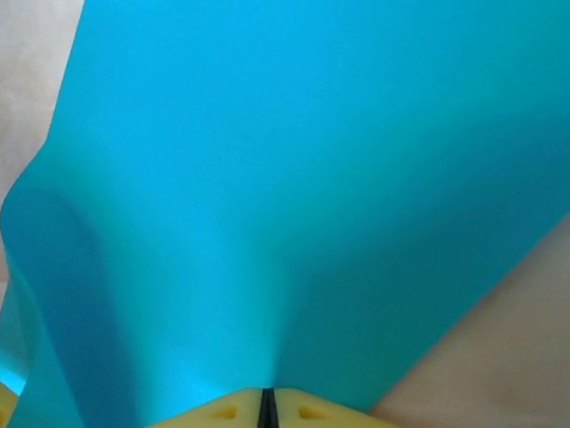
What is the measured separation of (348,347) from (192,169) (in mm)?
45

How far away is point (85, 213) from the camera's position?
0.374ft

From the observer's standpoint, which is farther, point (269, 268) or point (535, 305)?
point (269, 268)

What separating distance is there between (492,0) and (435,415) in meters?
0.06

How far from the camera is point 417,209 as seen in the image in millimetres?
71

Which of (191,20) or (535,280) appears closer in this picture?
(535,280)

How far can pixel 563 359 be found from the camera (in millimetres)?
65

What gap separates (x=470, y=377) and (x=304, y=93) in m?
0.05

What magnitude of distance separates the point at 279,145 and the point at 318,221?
0.01m

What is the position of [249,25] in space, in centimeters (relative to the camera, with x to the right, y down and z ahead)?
(-0.6, -3.2, 8.1)

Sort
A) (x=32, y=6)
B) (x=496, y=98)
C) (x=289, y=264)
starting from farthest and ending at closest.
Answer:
1. (x=32, y=6)
2. (x=289, y=264)
3. (x=496, y=98)

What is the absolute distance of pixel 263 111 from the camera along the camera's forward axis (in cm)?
8.2

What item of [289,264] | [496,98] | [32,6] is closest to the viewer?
[496,98]

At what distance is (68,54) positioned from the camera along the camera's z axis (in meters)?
0.11

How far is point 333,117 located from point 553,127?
0.100 ft

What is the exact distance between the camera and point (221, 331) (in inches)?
3.78

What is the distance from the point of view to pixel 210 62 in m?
0.09

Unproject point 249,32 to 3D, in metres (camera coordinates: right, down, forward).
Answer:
(-0.006, -0.031, 0.081)

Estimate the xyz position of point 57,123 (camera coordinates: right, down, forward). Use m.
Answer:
(-0.055, -0.022, 0.113)

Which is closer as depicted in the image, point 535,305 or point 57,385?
point 535,305

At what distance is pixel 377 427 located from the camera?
72 millimetres

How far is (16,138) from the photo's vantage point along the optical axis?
4.90 inches
